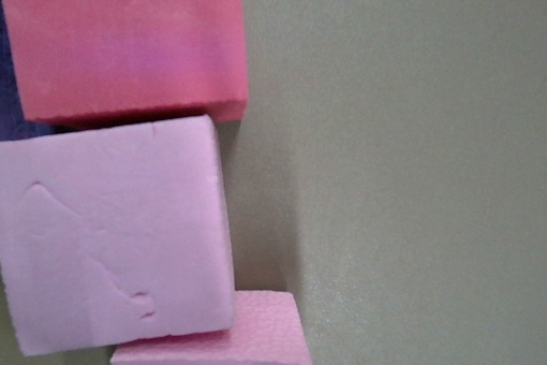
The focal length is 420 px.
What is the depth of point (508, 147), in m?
0.17
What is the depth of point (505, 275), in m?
0.18
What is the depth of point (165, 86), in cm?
10.6
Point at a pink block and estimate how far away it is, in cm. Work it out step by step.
Position in the image: (108, 217)
Opposite edges: (93, 131), (121, 342)
Size in the image = √((121 − 93)² + (342 − 131)²) = 213 px
Physical size ≈ 5.8 cm
Depth = focal length × physical size ÷ size in the image = 420 × 5.8 ÷ 213 = 11.4 cm
